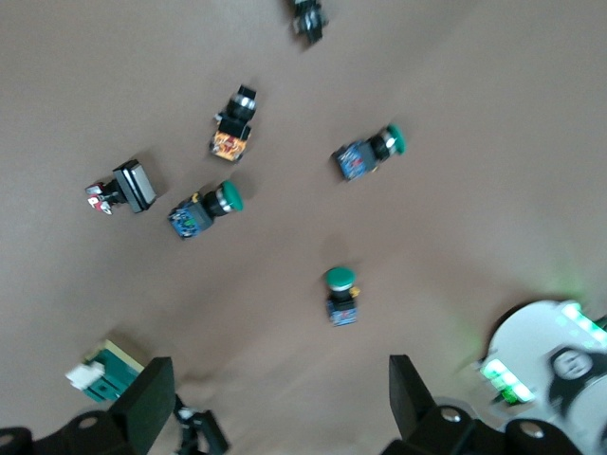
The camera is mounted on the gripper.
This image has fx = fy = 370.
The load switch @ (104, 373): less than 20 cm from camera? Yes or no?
no
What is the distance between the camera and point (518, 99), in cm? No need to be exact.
46 cm
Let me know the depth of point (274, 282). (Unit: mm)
488 mm
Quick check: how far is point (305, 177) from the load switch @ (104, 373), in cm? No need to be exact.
34 cm
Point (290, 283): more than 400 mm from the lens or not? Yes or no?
yes
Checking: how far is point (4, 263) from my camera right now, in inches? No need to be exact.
16 in
